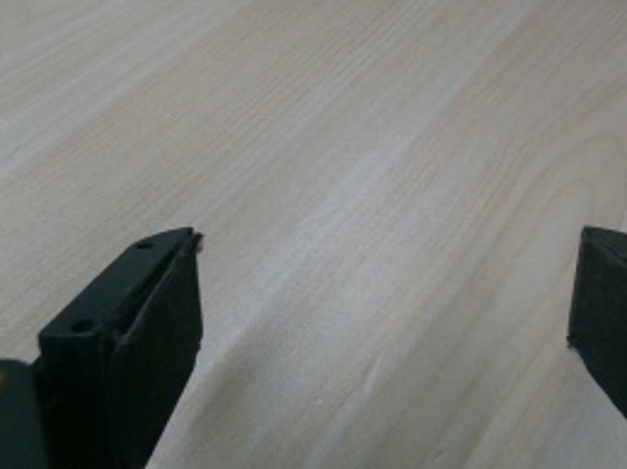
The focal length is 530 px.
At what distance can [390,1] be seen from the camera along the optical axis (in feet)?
0.61

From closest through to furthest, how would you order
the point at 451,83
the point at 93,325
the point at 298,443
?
the point at 93,325 < the point at 298,443 < the point at 451,83

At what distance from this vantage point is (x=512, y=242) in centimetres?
13.6

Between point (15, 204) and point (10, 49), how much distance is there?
2.49 inches

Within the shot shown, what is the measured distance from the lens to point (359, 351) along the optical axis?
0.12m

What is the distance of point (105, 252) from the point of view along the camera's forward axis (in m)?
0.14

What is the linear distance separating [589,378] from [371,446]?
0.05 metres

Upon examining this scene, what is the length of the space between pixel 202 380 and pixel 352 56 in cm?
11.3

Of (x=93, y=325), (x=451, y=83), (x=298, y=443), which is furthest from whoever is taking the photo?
(x=451, y=83)

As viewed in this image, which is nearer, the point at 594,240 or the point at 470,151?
the point at 594,240

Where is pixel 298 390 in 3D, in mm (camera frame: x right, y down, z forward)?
(-3, 35, 118)

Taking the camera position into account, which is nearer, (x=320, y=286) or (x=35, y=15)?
(x=320, y=286)

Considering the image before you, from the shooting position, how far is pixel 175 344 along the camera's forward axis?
3.39 inches

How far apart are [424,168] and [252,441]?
85 mm

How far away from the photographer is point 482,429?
0.11m

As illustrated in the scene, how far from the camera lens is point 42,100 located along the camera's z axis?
0.532ft

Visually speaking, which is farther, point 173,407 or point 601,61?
point 601,61

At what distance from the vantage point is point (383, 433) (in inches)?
4.43

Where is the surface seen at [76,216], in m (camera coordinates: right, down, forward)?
(-0.062, -0.005, 0.141)

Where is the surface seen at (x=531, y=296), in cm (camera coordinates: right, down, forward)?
(5.5, 1.5, 12.8)

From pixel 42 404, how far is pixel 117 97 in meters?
0.12

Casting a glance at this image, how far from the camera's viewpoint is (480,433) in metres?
0.11
